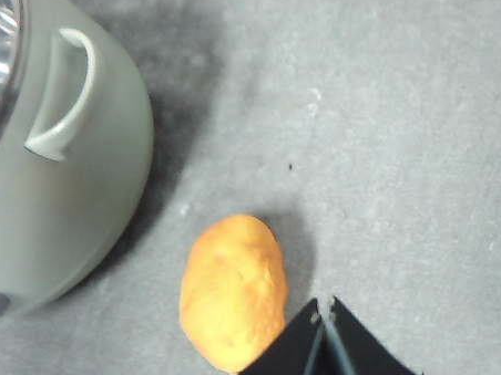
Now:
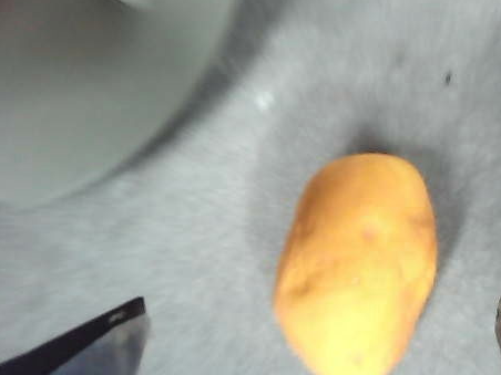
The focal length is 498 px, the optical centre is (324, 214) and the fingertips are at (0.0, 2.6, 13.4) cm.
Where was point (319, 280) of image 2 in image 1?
[194, 293]
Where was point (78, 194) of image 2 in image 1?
[78, 298]
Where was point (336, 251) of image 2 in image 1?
[201, 273]
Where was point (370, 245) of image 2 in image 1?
[220, 264]
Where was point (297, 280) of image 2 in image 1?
[185, 299]
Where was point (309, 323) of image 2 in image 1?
[192, 321]
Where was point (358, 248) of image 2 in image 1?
[213, 268]
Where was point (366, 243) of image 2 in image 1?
[217, 264]
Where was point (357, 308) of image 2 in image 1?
[217, 304]
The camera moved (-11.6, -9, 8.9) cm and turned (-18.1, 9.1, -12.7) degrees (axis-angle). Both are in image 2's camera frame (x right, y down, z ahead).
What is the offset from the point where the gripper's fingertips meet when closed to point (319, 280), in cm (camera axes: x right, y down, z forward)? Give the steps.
Match in image 1: (194, 293)
Lens distortion: small
Without the rotation = (194, 293) rotated by (18.1, -9.1, 12.7) degrees = (106, 93)
Parallax in x = 106 - 319 = -213 px
Pixels from centre = 106 - 324 = -218 px
Depth = (focal length * move right - pixels from centre * move ahead) / parallax = (498 * (-11.6) - (-218) * 8.9) / (-213) = (-5776.8 - (-1940.2)) / (-213) = -3836.6 / (-213) = 18.0 cm
Right of the camera = (x - centre x) * depth / focal length = (319 - 324) * 18.0 / 498 = -0.2 cm
Down from the camera = (y - centre y) * depth / focal length = (280 - 214) * 18.0 / 498 = 2.4 cm
From the fingertips = (right, down, depth) - fingertips = (-0.2, 2.4, 18.0) - (0.0, 2.6, 13.4) = (-0.2, -0.2, 4.6) cm
Between the fingers? no
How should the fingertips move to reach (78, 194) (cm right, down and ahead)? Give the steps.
Match in image 1: (78, 298)
Lens distortion: small
Without the rotation = (78, 298) rotated by (18.1, -9.1, 12.7) degrees = (-30, 68)
Parallax in y = 68 - 194 = -126 px
Pixels from centre = 68 - 214 = -146 px
Depth = (focal length * move down - pixels from centre * move ahead) / parallax = (498 * (-9) - (-146) * 8.9) / (-126) = (-4482 - (-1299.4)) / (-126) = -3182.6 / (-126) = 25.3 cm
Right of the camera = (x - centre x) * depth / focal length = (78 - 324) * 25.3 / 498 = -12.5 cm
Down from the camera = (y - centre y) * depth / focal length = (194 - 214) * 25.3 / 498 = -1.0 cm
From the fingertips = (right, down, depth) - fingertips = (-12.5, -1.0, 25.3) - (0.0, 2.6, 13.4) = (-12.5, -3.6, 11.9) cm
Between the fingers? no
